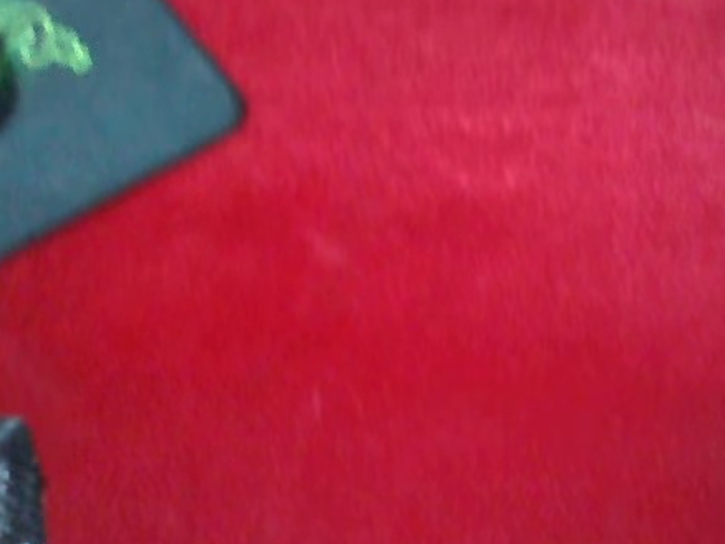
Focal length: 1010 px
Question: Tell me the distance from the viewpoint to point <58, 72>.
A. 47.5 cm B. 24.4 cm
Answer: A. 47.5 cm

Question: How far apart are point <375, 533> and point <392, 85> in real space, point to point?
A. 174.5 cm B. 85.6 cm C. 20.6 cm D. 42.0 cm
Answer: C. 20.6 cm

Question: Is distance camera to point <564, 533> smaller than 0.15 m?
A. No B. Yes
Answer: A. No

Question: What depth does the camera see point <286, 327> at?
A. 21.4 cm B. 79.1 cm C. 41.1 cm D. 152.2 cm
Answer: C. 41.1 cm

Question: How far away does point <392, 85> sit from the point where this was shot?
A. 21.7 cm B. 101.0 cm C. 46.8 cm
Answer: C. 46.8 cm

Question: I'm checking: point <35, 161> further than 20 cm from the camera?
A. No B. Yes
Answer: B. Yes

